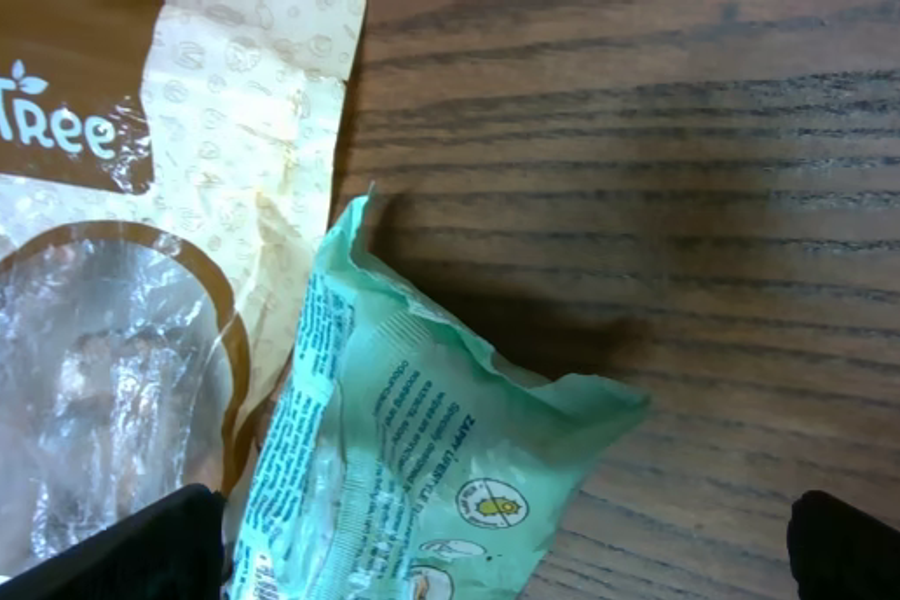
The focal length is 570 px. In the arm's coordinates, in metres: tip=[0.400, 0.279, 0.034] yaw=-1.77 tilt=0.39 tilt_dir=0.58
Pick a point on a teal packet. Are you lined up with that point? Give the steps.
Teal packet: at (433, 447)
Going straight down, the gripper lands at: (524, 510)
Gap right in the image ≈ -0.016 m
Gap up in the image ≈ 0.010 m
Image right, in the arm's axes = (cos(yaw), sin(yaw)) = (cos(-1.77), sin(-1.77)) = (-0.198, -0.980)
Image up, in the arm's axes = (-sin(yaw), cos(yaw)) = (0.980, -0.198)
Move = gap right * image right + gap up * image up = -0.016 * (-0.198, -0.980) + 0.010 * (0.980, -0.198) = (0.013, 0.014) m
New position = tip + move = (0.400, 0.279) + (0.013, 0.014) = (0.413, 0.293) m
Distance to move = sqrt(0.013^2 + 0.014^2) = 0.019 m
Lined up (within 0.02 m)? 0.019 < 0.02, so yes
